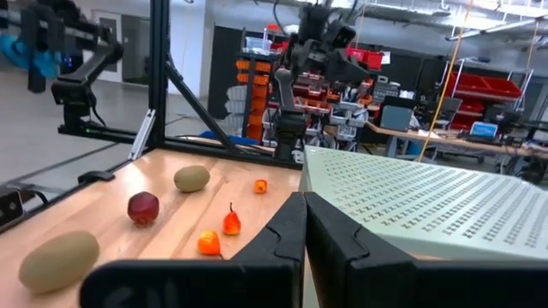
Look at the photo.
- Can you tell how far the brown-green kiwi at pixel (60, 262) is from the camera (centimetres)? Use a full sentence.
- The camera sees the brown-green kiwi at pixel (60, 262) at a depth of 28.1 centimetres.
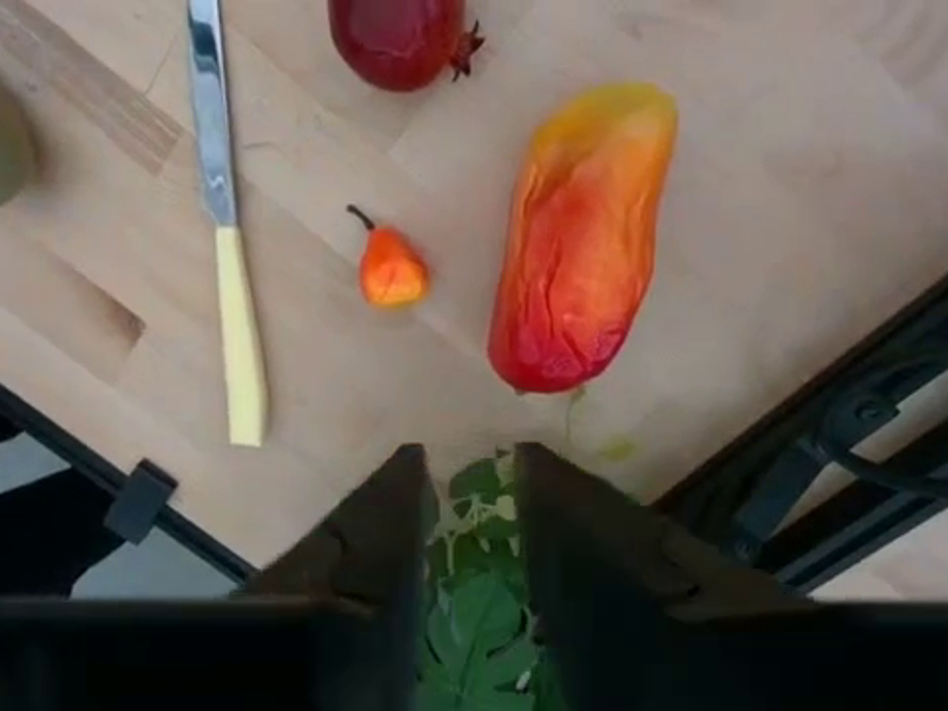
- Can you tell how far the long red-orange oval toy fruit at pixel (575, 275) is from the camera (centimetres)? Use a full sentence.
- The camera sees the long red-orange oval toy fruit at pixel (575, 275) at a depth of 22.7 centimetres.
